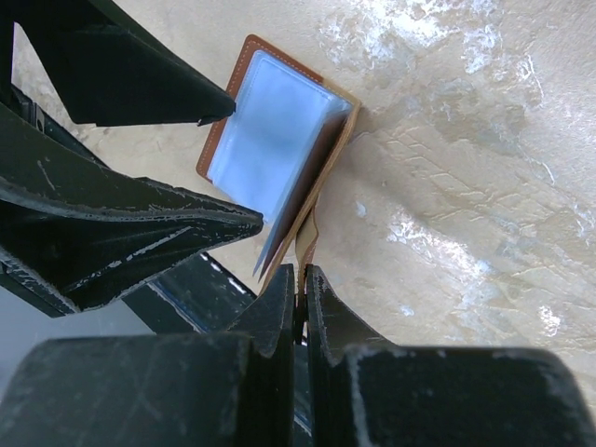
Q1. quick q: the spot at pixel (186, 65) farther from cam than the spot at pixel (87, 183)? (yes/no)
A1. Yes.

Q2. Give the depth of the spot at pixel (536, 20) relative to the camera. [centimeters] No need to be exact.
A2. Approximately 16 centimeters.

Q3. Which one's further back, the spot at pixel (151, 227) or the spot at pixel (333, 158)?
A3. The spot at pixel (333, 158).

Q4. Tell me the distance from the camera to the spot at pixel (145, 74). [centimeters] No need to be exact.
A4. Approximately 16 centimeters.

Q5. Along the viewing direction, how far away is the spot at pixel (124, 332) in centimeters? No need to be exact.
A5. Approximately 37 centimeters.

